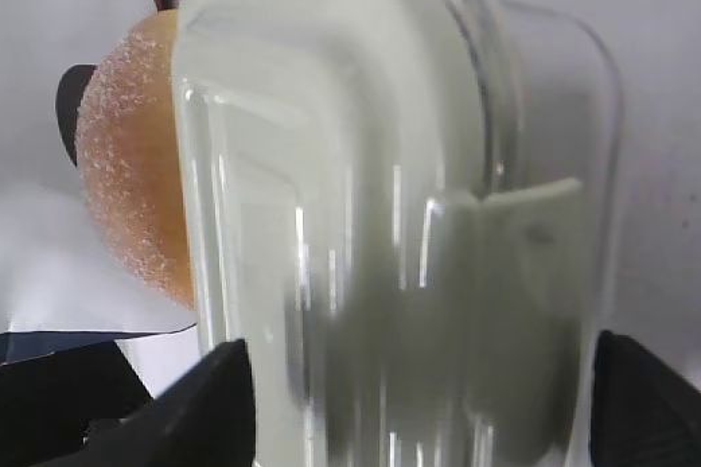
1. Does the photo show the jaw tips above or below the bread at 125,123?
The jaw tips appear below the bread at 125,123 in the photo.
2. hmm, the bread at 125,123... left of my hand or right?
Should be left.
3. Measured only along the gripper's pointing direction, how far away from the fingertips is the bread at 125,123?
Approx. 128 mm.
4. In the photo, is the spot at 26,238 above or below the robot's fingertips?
The spot at 26,238 appears above the robot's fingertips in the photo.
